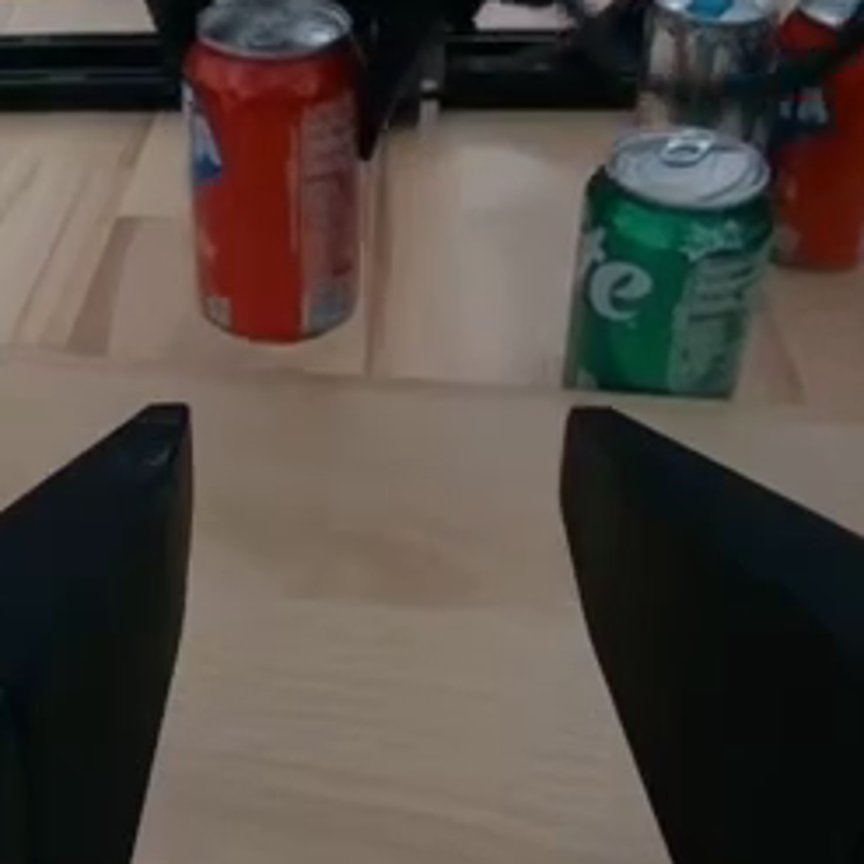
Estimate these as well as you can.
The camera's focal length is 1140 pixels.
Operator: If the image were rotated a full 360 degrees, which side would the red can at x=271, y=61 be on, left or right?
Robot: left
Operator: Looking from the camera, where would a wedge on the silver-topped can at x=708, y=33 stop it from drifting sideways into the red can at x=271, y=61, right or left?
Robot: left
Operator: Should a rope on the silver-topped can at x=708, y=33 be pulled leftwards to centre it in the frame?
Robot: yes
